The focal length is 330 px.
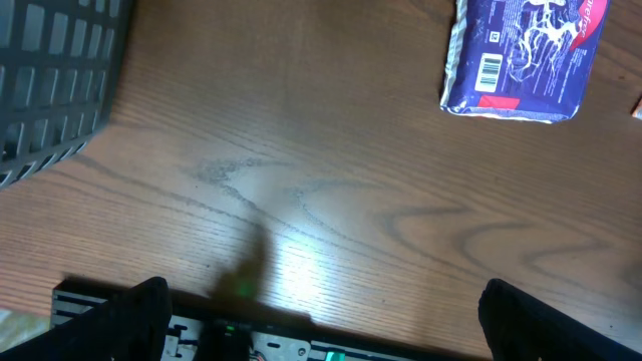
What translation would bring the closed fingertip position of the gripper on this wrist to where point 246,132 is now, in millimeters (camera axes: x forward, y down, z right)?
(254, -86, -81)

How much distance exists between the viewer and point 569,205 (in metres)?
0.40

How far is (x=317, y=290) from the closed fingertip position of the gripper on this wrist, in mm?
326

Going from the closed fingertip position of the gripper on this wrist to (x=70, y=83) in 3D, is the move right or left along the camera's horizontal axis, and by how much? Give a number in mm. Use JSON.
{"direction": "left", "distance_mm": 190}

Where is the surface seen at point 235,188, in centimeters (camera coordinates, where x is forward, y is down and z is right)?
(36.4, 0.7, -9.8)

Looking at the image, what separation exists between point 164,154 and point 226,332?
0.722 ft

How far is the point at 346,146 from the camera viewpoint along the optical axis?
1.183 feet

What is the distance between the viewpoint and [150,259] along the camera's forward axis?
1.245 ft

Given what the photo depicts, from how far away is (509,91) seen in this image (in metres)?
0.31

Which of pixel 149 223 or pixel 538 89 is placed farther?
pixel 149 223

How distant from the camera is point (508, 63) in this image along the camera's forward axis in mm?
303

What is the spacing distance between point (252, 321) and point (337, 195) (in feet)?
0.64

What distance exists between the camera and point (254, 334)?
15.41 inches

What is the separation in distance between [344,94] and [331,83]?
0.71 inches

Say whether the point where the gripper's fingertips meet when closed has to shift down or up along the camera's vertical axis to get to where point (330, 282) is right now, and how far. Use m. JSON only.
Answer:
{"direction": "down", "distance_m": 0.091}

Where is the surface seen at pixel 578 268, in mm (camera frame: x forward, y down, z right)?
(426, 115, 337)

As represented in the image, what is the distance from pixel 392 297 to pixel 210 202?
0.837ft

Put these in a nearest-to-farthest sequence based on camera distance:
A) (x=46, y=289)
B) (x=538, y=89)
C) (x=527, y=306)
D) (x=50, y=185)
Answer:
(x=527, y=306) < (x=538, y=89) < (x=50, y=185) < (x=46, y=289)

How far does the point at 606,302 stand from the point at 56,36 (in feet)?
2.18

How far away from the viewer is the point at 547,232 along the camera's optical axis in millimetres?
408

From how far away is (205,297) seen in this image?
39.7cm

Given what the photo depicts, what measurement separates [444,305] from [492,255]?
89mm

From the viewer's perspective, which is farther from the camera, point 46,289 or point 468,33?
point 46,289

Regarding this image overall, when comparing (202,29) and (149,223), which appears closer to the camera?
(202,29)

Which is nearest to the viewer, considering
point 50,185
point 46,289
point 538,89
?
point 538,89

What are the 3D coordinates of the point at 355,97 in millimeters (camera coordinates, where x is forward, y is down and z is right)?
(347, -89, 35)

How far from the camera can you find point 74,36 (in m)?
0.23
